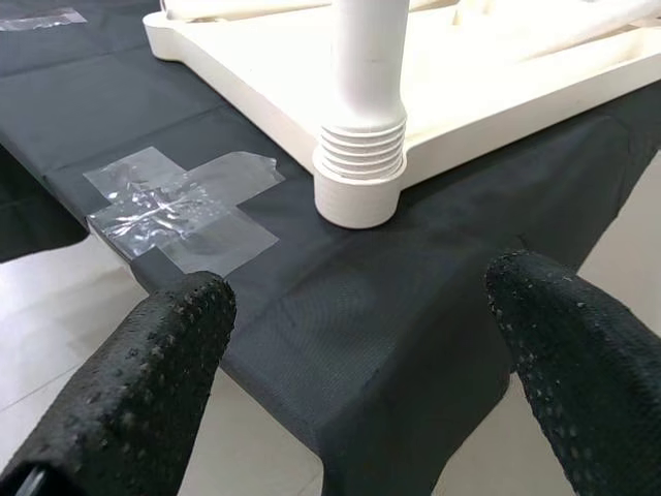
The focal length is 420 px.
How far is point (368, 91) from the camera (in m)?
0.21
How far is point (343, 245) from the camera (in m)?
0.23
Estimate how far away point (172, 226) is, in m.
0.24
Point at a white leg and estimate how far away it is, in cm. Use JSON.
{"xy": [358, 157], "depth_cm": 23.0}
